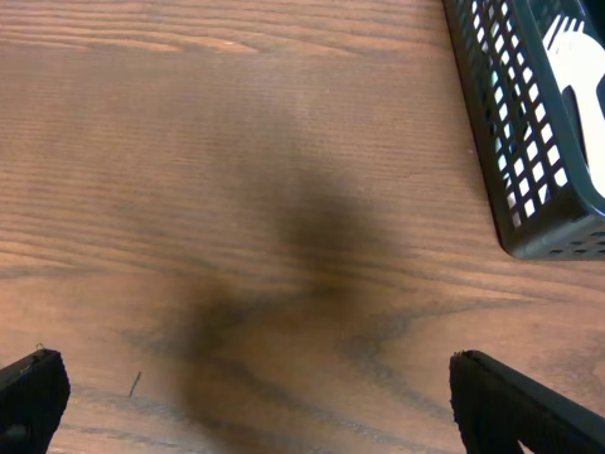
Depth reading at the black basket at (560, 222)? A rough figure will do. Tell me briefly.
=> The depth of the black basket at (560, 222) is 0.19 m.
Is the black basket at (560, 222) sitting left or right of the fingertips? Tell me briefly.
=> The black basket at (560, 222) is positioned to the gripper's right.
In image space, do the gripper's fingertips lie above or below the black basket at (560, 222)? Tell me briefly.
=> In the picture, the gripper's fingertips are below the black basket at (560, 222).
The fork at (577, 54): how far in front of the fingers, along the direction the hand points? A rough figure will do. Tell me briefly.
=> The gripper's remaining advance to be level with the fork at (577, 54) is 0.24 m.
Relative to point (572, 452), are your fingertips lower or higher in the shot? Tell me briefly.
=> The fingertips are higher in the shot.
